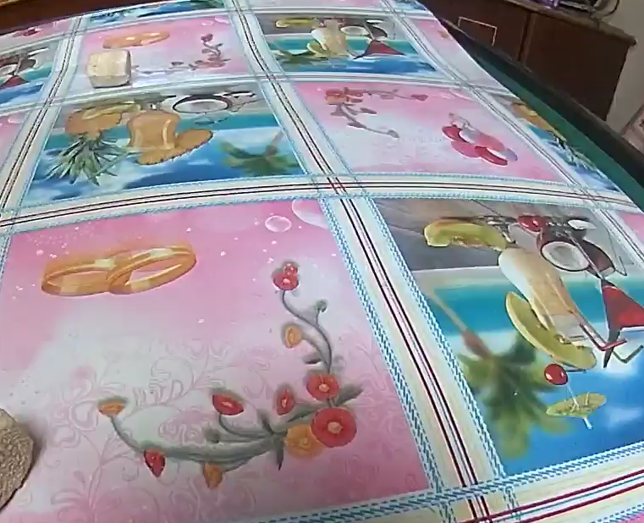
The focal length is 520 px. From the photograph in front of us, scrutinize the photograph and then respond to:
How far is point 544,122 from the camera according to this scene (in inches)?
13.58

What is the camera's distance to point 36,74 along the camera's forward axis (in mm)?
349

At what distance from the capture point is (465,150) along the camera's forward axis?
0.28 meters

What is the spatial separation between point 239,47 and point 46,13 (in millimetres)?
880

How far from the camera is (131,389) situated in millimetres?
134

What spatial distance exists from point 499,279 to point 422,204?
0.05 m

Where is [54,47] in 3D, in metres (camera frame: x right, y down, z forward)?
(-0.214, -0.198, 0.381)

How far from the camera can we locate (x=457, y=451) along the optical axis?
13.1cm

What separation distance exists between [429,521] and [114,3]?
3.964 ft

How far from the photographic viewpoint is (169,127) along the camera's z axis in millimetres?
264

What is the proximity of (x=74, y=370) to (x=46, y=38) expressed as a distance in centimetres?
39.5

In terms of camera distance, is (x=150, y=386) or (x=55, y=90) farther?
(x=55, y=90)

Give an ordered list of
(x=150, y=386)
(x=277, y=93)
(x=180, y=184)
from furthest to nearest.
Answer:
1. (x=277, y=93)
2. (x=180, y=184)
3. (x=150, y=386)

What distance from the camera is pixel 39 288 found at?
163 mm

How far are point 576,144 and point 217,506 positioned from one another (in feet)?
1.08

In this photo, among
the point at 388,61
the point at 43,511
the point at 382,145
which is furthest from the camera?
the point at 388,61

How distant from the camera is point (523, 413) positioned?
144 mm

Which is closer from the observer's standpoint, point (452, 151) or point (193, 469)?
point (193, 469)

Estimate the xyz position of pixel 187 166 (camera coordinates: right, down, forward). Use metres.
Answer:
(-0.059, -0.045, 0.231)

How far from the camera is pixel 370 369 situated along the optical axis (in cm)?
14.9

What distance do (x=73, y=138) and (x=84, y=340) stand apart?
0.505 ft

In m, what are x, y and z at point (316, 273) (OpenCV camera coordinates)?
(-0.002, 0.004, 0.180)
